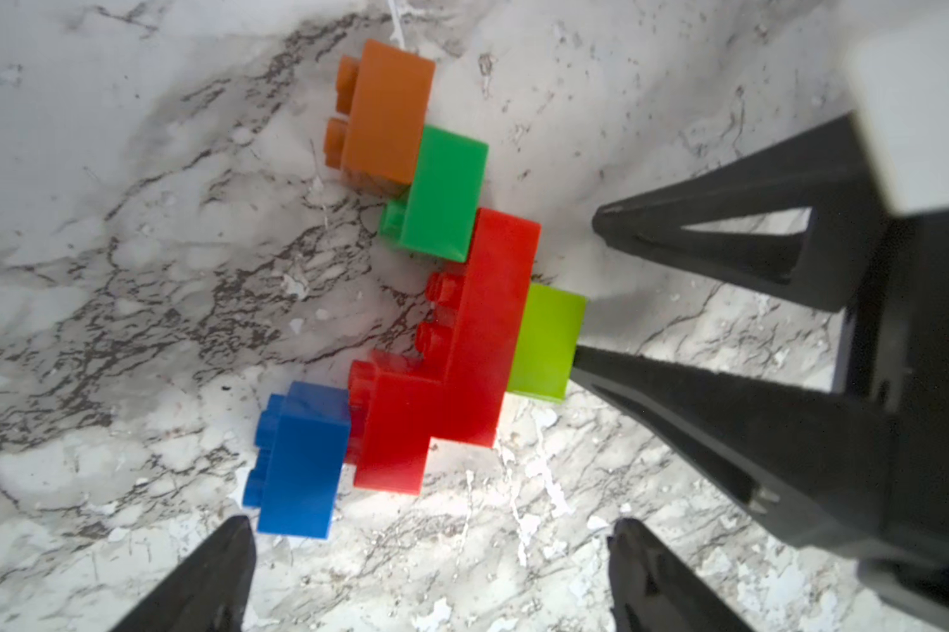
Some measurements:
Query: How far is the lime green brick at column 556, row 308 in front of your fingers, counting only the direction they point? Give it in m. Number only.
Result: 0.049
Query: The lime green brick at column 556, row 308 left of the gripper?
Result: no
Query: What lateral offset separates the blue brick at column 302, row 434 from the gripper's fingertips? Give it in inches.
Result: 1.3 to the left
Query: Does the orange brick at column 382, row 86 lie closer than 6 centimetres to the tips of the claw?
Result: no
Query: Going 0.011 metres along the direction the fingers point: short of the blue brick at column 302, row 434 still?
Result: yes
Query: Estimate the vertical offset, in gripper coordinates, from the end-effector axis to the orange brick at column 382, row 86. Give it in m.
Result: 0.083 up
